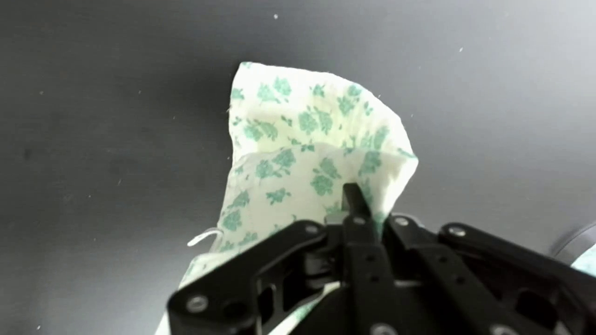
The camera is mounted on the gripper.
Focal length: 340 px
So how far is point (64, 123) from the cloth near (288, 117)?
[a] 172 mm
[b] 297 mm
a
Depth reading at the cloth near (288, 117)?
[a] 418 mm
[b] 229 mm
b
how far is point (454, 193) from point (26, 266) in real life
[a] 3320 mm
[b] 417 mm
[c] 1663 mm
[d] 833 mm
b
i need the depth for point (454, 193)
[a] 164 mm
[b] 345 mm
b
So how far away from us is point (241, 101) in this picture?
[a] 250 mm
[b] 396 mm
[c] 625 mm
a
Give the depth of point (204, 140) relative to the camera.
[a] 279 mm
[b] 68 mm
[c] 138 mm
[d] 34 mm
a
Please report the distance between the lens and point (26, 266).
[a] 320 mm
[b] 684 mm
a
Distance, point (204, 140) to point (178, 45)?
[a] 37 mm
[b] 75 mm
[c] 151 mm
b
